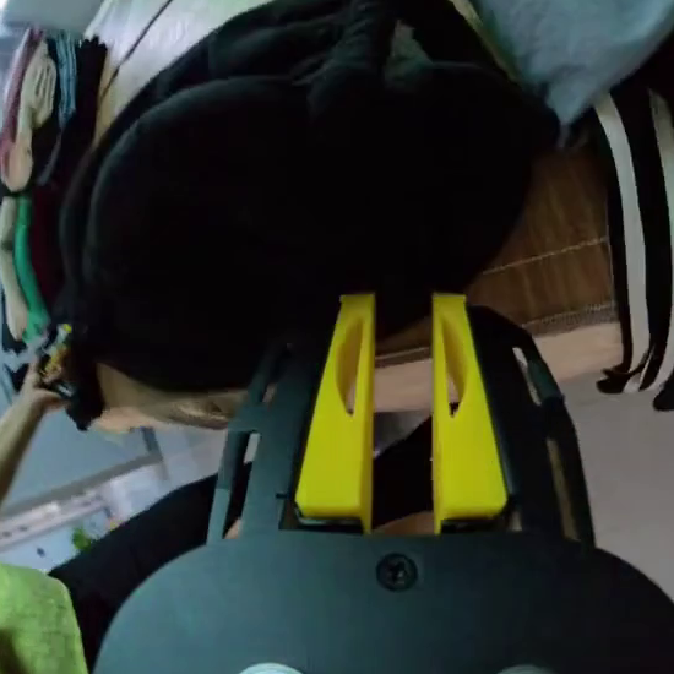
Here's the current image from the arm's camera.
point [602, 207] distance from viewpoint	13 cm
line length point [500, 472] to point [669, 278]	14 cm
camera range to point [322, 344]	10 cm
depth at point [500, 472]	6 cm
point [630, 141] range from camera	10 cm
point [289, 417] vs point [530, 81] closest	Point [289, 417]
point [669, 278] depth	11 cm
